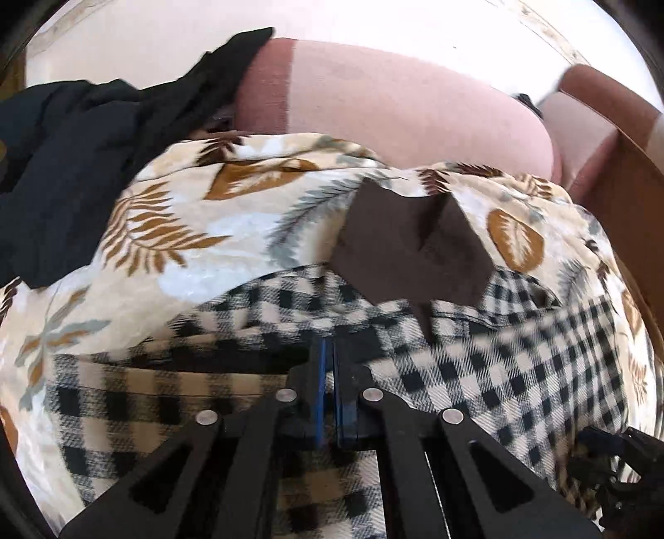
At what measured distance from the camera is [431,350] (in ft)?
0.530

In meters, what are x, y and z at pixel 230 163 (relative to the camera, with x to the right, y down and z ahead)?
(-0.132, -0.153, 0.297)

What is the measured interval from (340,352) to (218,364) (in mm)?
75

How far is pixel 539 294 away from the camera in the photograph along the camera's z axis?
220mm

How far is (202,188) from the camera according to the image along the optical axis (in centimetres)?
26.8

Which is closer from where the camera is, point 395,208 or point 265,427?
point 265,427

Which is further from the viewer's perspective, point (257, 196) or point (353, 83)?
point (353, 83)

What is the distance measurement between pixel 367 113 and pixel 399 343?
0.366 meters

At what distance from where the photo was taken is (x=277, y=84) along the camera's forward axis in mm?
316

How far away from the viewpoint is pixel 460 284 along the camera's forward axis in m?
0.205

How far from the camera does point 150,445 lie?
0.286 feet

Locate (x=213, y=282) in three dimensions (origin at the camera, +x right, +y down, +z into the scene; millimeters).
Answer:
(-98, 3, 199)

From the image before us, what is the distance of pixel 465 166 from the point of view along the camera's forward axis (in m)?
0.407

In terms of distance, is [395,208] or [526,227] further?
[526,227]

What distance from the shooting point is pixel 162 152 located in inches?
10.45

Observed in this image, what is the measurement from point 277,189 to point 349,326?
0.212 m

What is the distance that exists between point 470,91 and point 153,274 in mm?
596

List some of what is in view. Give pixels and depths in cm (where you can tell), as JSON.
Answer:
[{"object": "pink sofa", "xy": [394, 116], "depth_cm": 35.9}, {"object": "checked garment", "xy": [518, 373]}, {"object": "leaf-patterned blanket", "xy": [186, 216], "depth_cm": 23.8}]
